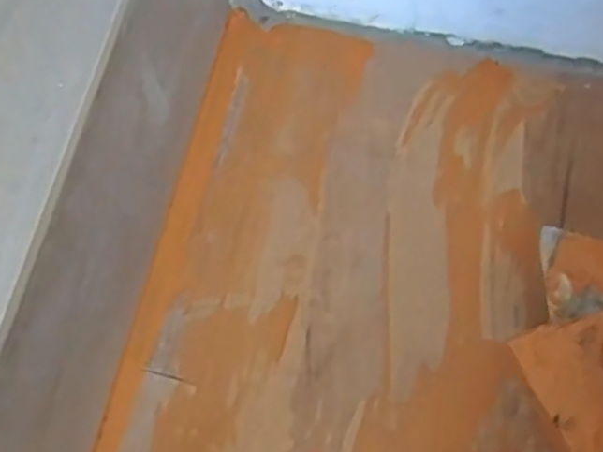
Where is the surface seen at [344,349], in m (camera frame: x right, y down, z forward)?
(0.028, 0.081, 0.469)

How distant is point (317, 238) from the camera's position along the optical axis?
0.491m

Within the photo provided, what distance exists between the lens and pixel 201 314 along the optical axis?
486mm

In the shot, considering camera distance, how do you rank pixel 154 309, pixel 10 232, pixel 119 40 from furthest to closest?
pixel 154 309
pixel 119 40
pixel 10 232

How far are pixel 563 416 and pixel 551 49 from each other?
27.8cm

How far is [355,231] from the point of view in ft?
1.616

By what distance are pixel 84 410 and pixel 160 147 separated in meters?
0.166

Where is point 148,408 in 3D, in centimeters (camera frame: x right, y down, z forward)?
(-9.8, 11.8, 46.6)

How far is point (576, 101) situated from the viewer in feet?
1.671

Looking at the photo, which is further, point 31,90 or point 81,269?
point 81,269

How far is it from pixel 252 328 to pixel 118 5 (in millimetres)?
225

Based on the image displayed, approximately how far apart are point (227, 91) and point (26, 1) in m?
0.193

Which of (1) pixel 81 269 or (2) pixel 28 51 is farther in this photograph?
(1) pixel 81 269

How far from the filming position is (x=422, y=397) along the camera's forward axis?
0.461m

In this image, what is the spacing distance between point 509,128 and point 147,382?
306mm

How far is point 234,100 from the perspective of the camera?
0.522 meters

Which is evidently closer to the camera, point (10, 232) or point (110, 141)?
point (10, 232)

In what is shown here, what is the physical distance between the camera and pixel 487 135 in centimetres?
51.0

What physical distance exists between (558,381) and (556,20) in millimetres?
255

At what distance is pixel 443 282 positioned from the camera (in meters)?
0.481

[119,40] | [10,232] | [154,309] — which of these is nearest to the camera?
[10,232]

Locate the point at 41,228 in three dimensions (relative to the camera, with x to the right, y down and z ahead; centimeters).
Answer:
(-11.4, 0.1, 31.9)

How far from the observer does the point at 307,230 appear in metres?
0.494
